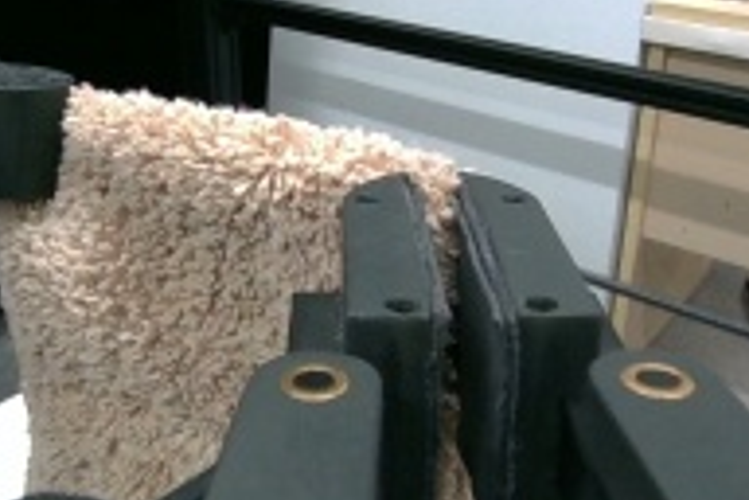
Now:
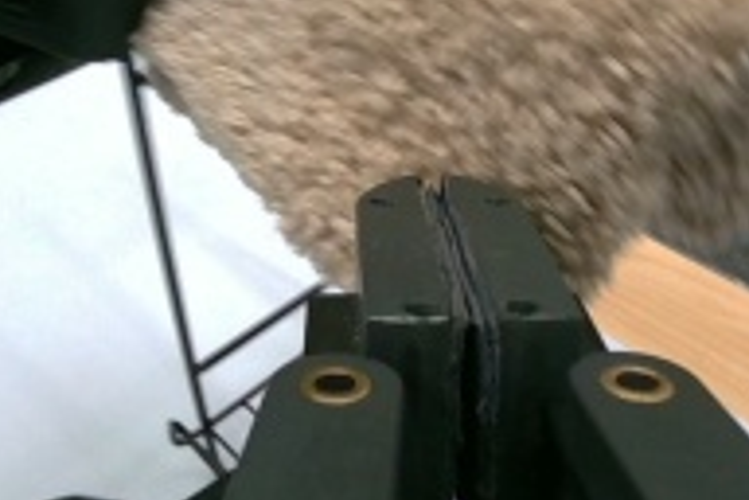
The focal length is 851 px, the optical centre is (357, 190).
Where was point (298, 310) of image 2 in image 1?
out of view
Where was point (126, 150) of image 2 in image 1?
hidden
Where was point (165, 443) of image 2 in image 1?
out of view
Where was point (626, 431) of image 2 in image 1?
on the gripper
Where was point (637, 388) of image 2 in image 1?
on the gripper
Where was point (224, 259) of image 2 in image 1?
out of view
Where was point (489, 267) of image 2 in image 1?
on the gripper
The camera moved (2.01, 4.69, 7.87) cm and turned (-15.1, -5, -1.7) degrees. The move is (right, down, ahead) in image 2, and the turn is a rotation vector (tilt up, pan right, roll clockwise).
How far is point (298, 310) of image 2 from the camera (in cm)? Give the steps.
Same point in image 1: out of view, so can't triangulate
Estimated depth ≈ 43.0 cm
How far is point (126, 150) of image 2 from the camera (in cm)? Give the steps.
Same point in image 1: hidden, so can't triangulate
Estimated depth ≈ 54.0 cm
